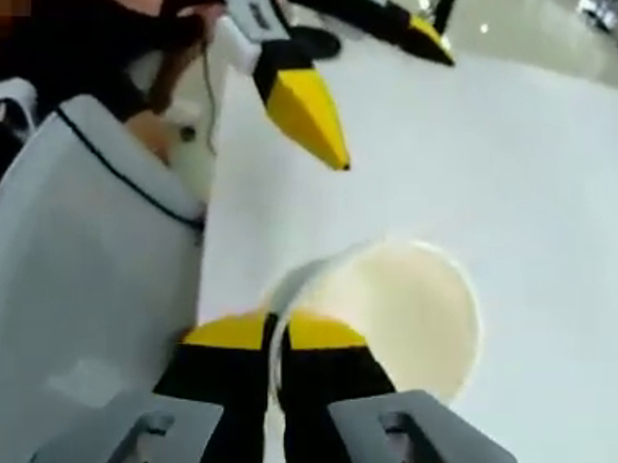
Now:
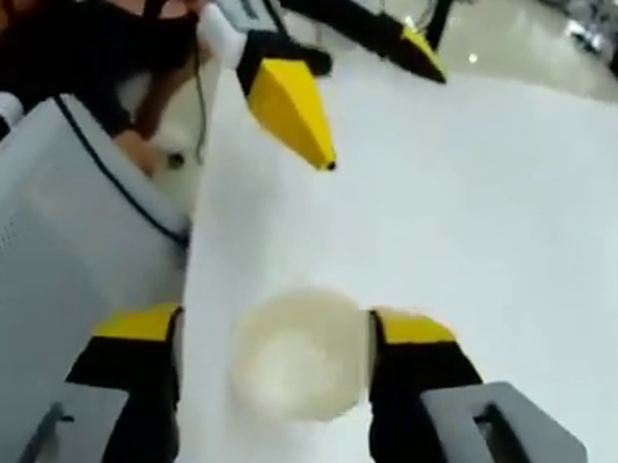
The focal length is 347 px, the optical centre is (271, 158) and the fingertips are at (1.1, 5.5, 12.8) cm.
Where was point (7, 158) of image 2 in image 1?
[27, 171]
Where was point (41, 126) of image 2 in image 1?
[55, 141]
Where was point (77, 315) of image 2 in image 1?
[97, 300]
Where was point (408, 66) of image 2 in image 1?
[417, 51]
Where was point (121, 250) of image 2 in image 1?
[138, 241]
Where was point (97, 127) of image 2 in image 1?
[109, 125]
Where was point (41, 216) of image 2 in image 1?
[64, 218]
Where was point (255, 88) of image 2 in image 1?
[272, 99]
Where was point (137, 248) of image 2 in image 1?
[154, 238]
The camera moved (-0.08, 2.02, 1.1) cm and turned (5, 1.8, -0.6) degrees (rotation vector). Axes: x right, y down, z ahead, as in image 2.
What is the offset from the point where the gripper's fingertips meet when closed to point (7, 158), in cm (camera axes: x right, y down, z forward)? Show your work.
In image 1: (27, 171)
Lens distortion: large, but it mostly cancels out here
Corrected for the turn = (27, 171) rotated by (-5, -1.8, 0.6) degrees = (8, 199)
Shift in y = 199 - 158 = 41 px
Pixels from centre = 199 - 158 = 41 px
Depth = (focal length * move down - pixels from centre * move ahead) / shift = (347 * 2.02 - 41 * 1.1) / 41 = (700.94 - 45.1) / 41 = 655.84 / 41 = 16.0 cm
Right of the camera: about -15.5 cm
Down from the camera: about 0.0 cm
From the fingertips = (right, down, depth) - fingertips = (-15.5, 0.0, 16.0) - (1.1, 5.5, 12.8) = (-16.6, -5.5, 3.2) cm
Would closing now pinch that exact spot? no
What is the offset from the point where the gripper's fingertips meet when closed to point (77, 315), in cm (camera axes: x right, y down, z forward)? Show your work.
In image 1: (97, 300)
Lens distortion: too large to triangulate
Estimated depth: about 19.3 cm
Right of the camera: about -13.4 cm
Down from the camera: about 10.8 cm
From the fingertips = (right, down, depth) - fingertips = (-13.4, 10.8, 19.3) - (1.1, 5.5, 12.8) = (-14.5, 5.3, 6.5) cm
Would closing now pinch that exact spot? no
